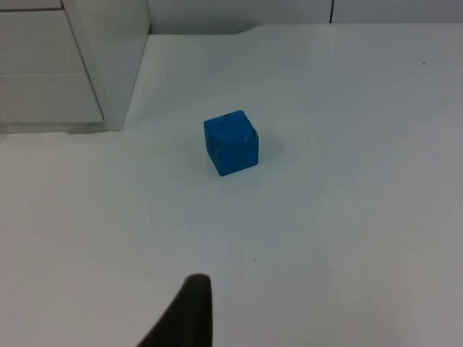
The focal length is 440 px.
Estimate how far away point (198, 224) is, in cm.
47.8
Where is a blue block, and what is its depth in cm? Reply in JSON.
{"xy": [231, 142], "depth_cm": 48.8}
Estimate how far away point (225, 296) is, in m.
0.422
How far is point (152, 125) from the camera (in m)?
0.586
